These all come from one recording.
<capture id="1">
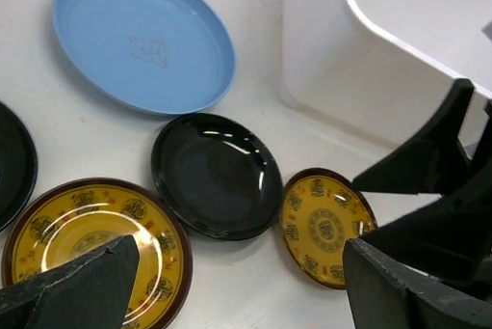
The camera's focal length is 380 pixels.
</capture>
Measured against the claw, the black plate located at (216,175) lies left.
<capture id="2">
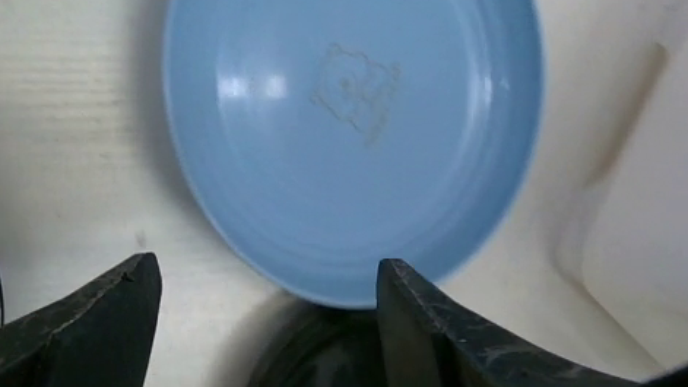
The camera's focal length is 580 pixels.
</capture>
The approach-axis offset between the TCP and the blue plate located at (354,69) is 14.0 cm.
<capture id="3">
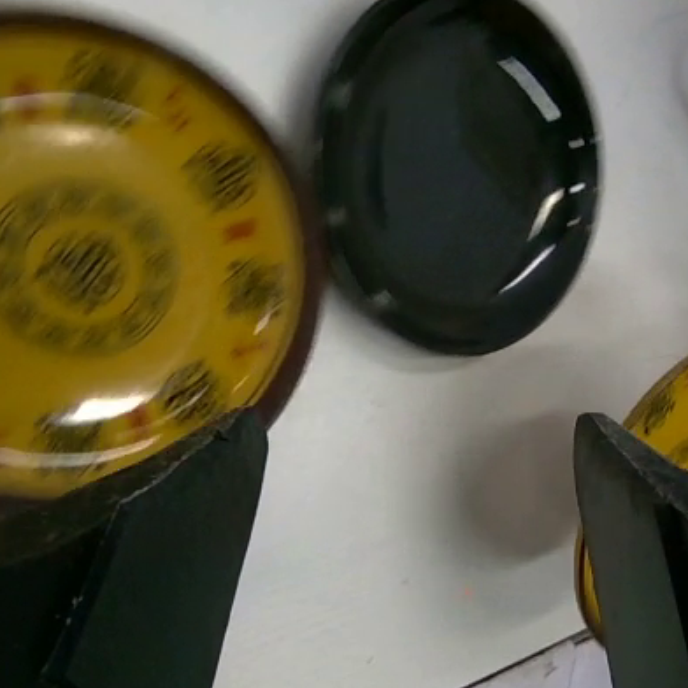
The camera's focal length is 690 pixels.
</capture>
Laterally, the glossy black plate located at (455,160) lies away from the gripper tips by 1.0 cm to the right.
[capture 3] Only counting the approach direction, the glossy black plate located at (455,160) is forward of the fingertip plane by 16.2 cm.
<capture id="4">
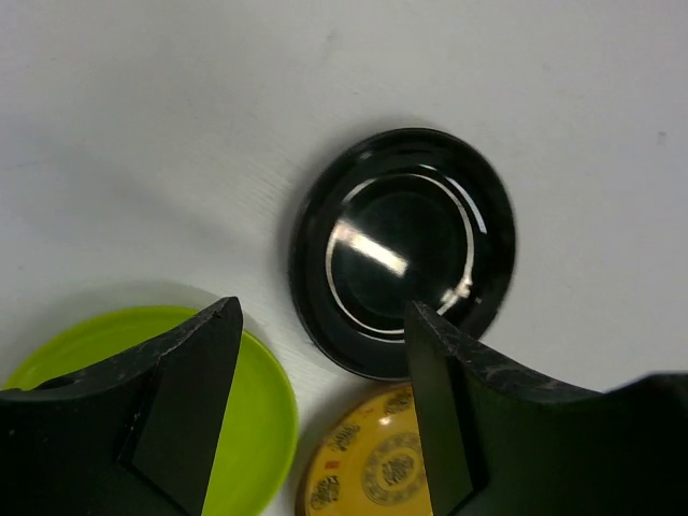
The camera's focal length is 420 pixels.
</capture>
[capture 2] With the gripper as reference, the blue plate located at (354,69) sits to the right.
